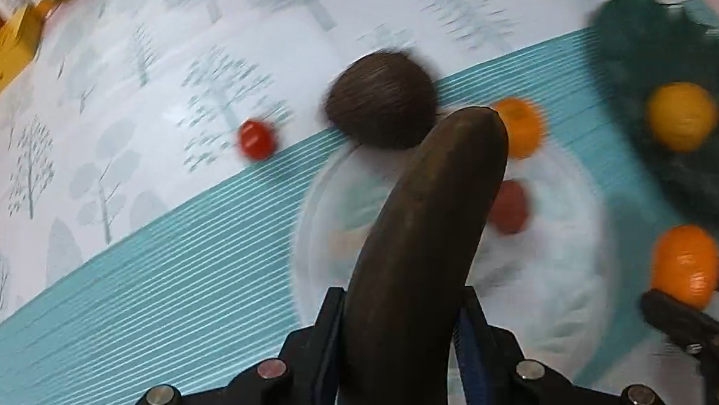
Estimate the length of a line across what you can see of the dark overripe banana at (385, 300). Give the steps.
True size ≈ 3.1 cm
Edge pixels: (345, 294), (458, 311)
Size in pixels = √((458 − 345)² + (311 − 294)²) = 114 px
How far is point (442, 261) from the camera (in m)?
0.096
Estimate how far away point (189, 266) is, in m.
0.212
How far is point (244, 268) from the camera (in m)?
0.213
